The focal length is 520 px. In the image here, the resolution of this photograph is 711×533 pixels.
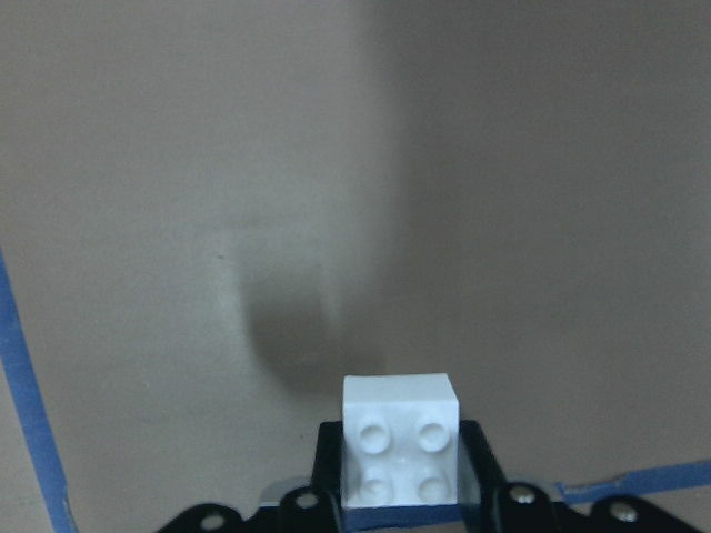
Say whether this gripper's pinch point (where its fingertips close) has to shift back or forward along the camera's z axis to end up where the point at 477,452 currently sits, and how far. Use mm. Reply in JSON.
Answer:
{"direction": "back", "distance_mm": 31}

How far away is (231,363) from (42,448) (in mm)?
74

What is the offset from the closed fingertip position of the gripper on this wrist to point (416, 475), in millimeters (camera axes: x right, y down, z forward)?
(3, -2, -23)

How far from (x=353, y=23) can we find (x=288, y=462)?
14.6 cm

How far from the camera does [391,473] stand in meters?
0.138

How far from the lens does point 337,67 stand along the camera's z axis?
0.156m

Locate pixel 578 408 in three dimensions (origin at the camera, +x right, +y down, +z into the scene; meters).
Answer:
(0.076, 0.048, 0.177)

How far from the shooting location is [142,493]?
0.598ft

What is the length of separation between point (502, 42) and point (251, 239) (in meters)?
0.098

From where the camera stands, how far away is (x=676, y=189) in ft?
0.538

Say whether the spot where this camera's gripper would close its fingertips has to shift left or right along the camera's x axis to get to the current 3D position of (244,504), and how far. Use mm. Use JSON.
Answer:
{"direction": "left", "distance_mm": 53}

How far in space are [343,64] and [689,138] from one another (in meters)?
0.110

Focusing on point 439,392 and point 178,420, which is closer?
point 439,392

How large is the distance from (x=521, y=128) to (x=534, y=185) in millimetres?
19

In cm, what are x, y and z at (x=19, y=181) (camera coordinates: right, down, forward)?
(-10.7, -2.7, 16.2)

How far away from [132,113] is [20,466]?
5.08 inches

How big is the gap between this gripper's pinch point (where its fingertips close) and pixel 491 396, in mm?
39

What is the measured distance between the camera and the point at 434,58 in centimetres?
15.6

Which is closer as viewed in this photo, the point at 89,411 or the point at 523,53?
the point at 523,53

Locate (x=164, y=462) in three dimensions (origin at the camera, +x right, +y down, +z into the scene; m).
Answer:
(-0.068, 0.068, 0.180)

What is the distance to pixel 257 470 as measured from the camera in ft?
0.594

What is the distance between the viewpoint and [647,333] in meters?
0.173

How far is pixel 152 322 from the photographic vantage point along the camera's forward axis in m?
0.171

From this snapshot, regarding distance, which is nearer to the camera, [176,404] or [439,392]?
[439,392]

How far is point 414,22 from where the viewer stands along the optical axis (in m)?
0.154
